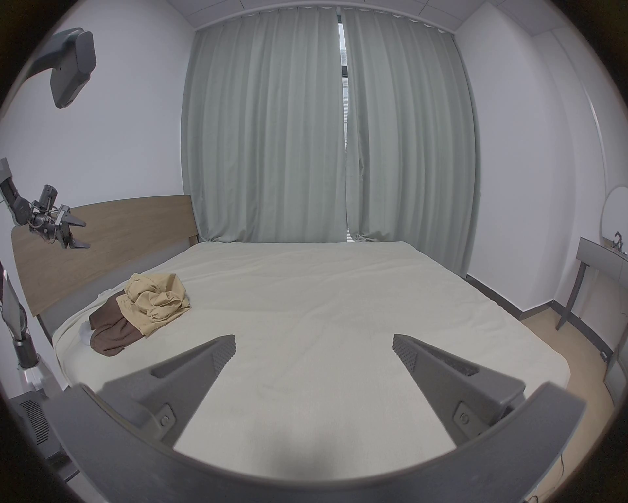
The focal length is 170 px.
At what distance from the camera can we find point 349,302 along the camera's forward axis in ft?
1.986

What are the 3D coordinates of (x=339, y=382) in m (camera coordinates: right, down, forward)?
(0.055, 0.281, 0.309)

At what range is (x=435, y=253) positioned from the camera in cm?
141.1

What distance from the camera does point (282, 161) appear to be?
1.278 meters

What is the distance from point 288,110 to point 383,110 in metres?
0.768

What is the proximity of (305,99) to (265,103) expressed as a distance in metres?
0.338

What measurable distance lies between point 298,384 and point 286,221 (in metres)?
1.282

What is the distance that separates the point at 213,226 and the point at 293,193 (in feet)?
2.731

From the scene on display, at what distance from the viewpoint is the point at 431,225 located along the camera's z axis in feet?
4.378

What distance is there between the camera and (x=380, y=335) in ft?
1.426

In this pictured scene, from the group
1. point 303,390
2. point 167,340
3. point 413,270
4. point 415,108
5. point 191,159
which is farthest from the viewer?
point 191,159

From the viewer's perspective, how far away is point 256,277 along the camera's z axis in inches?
31.87

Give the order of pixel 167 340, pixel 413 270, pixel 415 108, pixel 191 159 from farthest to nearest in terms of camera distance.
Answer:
pixel 191 159 → pixel 415 108 → pixel 413 270 → pixel 167 340

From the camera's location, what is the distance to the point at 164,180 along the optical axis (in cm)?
109.2

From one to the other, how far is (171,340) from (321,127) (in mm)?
1576

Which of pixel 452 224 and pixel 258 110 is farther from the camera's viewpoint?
pixel 452 224

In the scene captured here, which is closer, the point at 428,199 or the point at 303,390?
the point at 303,390

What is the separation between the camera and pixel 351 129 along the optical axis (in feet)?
3.818

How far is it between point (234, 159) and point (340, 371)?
1611 mm

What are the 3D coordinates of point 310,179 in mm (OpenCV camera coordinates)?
(-21, -588, 1317)

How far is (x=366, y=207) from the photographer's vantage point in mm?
1375

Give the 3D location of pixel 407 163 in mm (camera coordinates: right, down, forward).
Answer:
(790, -741, 1214)

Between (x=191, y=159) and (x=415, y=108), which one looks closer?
(x=415, y=108)
